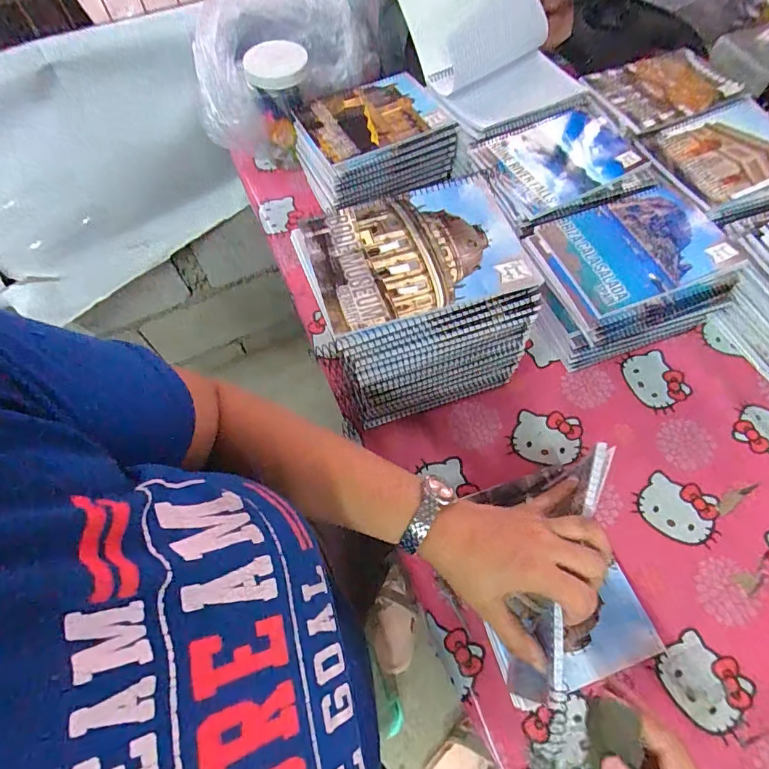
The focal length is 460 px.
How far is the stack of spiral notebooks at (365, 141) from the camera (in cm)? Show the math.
Edge pixels: (301, 165), (455, 120)
Actual size ≈ 25.2 cm
Size in the image = √((455 − 301)² + (165 − 120)²) = 160 px
Depth = focal length × actual size ÷ size in the image = 460 × 25.2 ÷ 160 = 72.5 cm
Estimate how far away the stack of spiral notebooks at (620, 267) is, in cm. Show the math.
Edge pixels: (532, 333), (745, 260)
Actual size ≈ 29.4 cm
Size in the image = √((745 − 532)² + (333 − 260)²) = 225 px
Depth = focal length × actual size ÷ size in the image = 460 × 29.4 ÷ 225 = 60.1 cm
